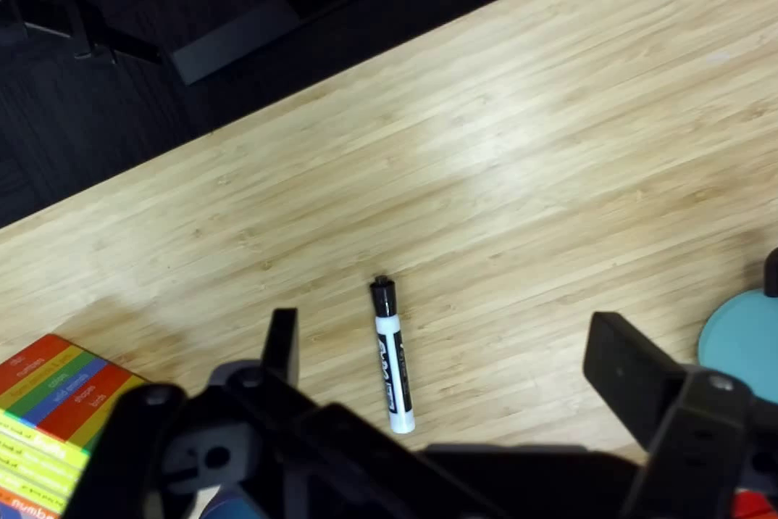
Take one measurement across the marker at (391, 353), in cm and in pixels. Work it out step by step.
True span ≈ 12.4 cm
Opposite edges: (380, 275), (403, 433)
Span in the image = √((403 - 380)² + (433 - 275)²) = 160 px
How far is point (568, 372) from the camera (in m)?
0.40
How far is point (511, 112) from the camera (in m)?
0.35
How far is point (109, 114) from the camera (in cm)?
117.7
